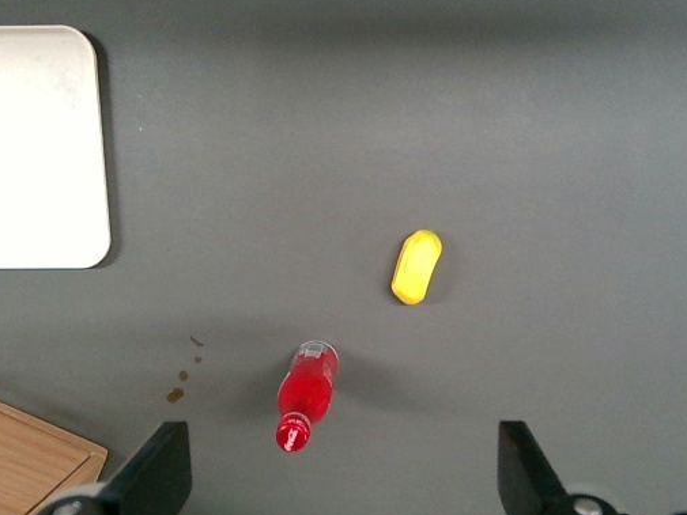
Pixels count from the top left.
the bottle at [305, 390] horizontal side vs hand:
left
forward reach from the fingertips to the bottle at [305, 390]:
13.3 inches
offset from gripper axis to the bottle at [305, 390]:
left: 2.2 inches, down: 4.9 inches
